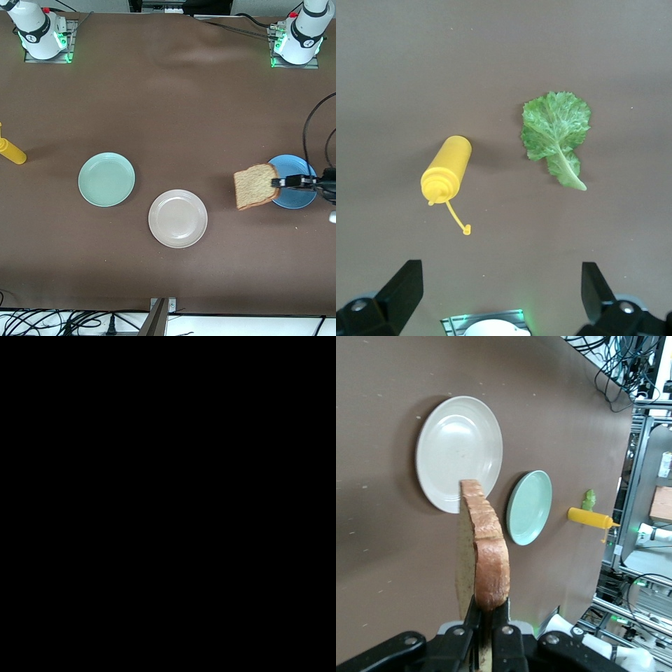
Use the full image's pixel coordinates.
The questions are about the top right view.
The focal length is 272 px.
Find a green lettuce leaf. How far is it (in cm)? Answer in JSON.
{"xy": [558, 133], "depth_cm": 43.4}
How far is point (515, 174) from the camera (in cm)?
48.7
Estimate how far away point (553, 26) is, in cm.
38.6
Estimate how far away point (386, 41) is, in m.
0.38
